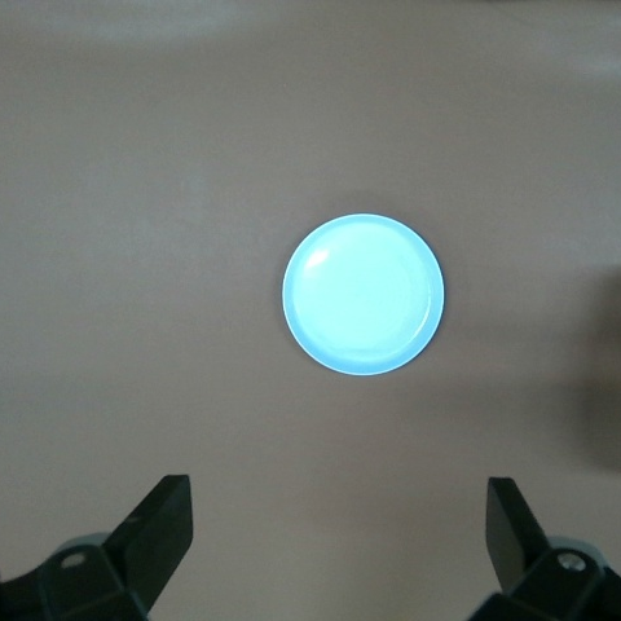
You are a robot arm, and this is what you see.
Not the length, the width: how wide is the light blue plate? Tell me briefly.
18.4 centimetres or so.
